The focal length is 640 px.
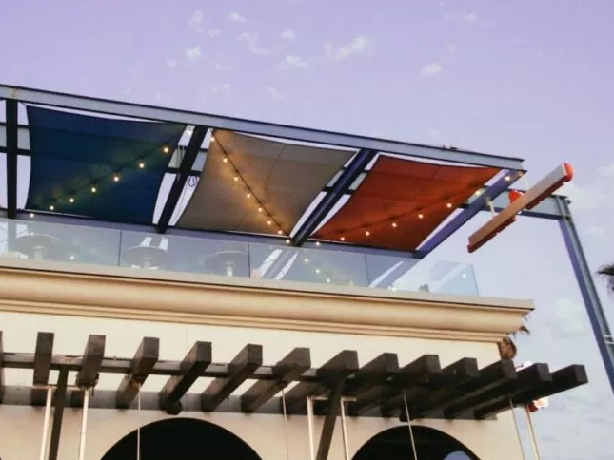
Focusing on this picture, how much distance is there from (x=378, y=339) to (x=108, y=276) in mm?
3683

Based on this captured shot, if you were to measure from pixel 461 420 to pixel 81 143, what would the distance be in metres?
6.72

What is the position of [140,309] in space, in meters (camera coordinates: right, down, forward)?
(-2.02, 0.97, 7.64)

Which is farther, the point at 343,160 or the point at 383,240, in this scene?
the point at 383,240

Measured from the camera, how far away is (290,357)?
245 inches

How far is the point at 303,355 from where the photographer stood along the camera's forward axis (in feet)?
20.4

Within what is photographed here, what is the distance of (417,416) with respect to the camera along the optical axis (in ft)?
26.7

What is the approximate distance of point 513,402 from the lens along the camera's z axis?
26.0ft

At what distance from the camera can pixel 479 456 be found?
846 centimetres

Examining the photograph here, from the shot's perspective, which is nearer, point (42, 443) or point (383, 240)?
point (42, 443)

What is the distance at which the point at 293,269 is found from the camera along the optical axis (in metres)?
8.90

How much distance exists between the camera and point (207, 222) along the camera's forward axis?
1178 cm

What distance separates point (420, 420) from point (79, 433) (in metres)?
4.25

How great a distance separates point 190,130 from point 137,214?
257 centimetres

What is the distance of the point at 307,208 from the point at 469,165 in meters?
2.87

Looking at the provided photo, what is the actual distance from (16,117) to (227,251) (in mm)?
3795

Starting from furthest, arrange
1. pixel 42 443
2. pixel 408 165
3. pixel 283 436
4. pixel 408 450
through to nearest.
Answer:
pixel 408 165 → pixel 408 450 → pixel 283 436 → pixel 42 443

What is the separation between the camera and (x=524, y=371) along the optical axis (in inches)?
280

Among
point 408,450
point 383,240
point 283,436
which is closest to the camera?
point 283,436

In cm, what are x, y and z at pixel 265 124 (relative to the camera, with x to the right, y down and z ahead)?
(-64, -161, 970)

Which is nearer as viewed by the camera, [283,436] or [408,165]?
[283,436]

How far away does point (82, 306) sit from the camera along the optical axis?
7.40 m

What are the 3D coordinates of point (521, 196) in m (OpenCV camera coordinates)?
(3.66, -0.58, 11.52)
